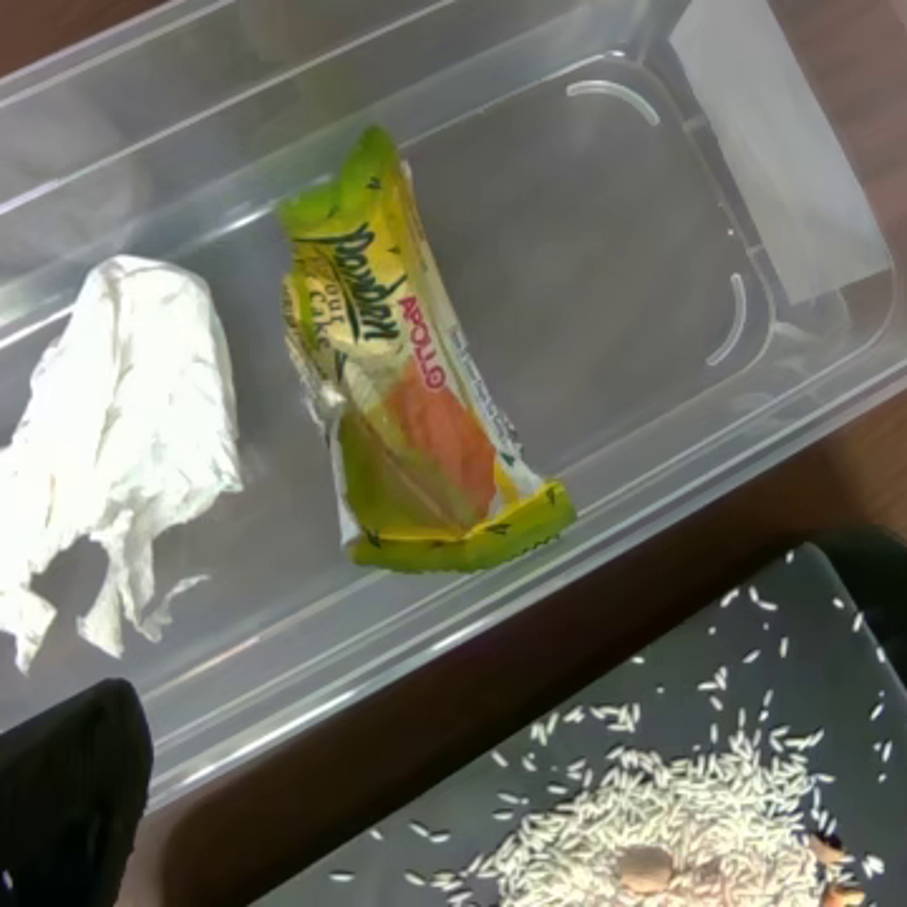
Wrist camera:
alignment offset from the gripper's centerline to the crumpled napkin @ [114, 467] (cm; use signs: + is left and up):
+11.1, -2.2
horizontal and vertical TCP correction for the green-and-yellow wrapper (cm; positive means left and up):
+3.5, +0.5
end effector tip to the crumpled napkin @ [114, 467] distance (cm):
16.5
